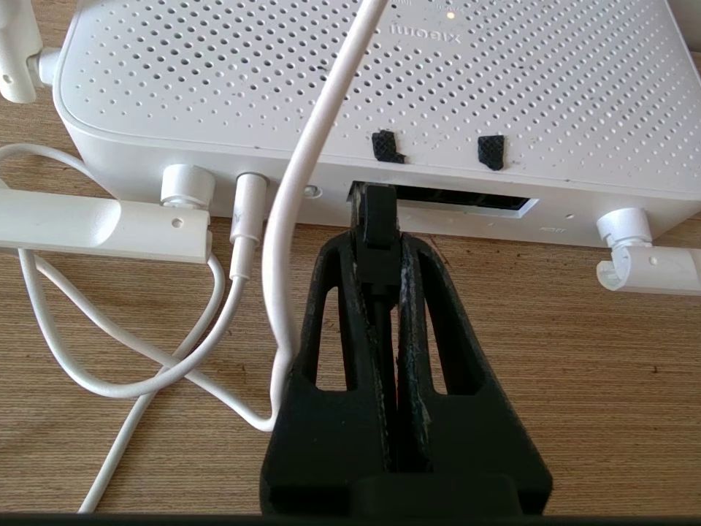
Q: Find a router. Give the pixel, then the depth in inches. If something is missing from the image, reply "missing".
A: <393, 96>, 6 in
